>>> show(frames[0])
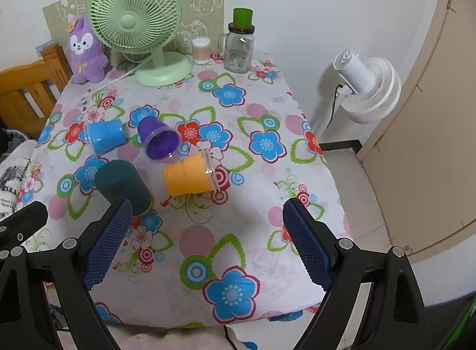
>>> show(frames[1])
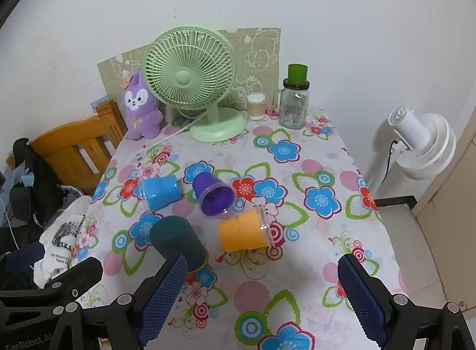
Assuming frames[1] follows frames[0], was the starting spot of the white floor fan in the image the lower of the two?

no

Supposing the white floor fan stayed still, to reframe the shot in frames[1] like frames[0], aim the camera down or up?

down

